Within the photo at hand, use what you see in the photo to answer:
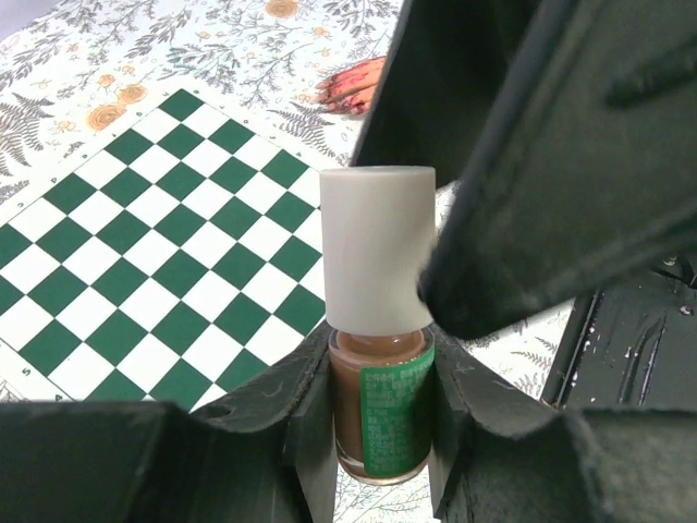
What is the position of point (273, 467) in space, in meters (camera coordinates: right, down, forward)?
(-0.009, 0.027, 0.061)

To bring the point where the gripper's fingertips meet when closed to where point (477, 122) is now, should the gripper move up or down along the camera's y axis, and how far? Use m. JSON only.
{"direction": "up", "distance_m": 0.055}

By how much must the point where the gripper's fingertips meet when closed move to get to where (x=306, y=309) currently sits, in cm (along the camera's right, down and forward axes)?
(-4.7, 2.3, 27.4)

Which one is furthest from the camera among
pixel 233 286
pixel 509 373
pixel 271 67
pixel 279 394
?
pixel 271 67

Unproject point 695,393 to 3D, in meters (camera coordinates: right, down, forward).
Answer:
(0.305, 0.116, 0.381)

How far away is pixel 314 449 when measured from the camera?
0.089 m

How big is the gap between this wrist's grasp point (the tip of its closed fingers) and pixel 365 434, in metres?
0.050

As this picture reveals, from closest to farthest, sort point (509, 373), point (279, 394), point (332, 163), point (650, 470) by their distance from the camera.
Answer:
1. point (650, 470)
2. point (279, 394)
3. point (509, 373)
4. point (332, 163)

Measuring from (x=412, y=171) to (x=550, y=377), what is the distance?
36.6cm

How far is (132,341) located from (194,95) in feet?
0.942

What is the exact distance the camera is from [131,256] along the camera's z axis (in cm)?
44.7

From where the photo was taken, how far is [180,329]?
0.415 meters

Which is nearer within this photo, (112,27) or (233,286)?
(233,286)

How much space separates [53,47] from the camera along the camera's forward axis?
57.8 cm

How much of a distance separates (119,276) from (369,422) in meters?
0.398

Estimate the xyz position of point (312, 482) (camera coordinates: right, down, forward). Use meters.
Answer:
(-0.007, 0.041, 0.087)

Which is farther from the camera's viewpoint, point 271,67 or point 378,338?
point 271,67

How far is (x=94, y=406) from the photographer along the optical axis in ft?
0.118

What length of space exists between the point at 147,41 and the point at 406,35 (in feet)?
1.927

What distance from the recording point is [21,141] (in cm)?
51.1

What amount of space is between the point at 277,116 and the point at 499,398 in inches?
19.60

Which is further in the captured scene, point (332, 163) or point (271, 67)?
point (271, 67)

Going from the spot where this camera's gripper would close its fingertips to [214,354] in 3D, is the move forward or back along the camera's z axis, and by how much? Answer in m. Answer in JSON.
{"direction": "forward", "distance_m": 0.256}

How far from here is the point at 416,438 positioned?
0.337ft

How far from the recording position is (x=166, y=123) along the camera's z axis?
52.3 cm

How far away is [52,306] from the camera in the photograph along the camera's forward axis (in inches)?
16.74

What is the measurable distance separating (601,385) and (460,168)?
0.356m
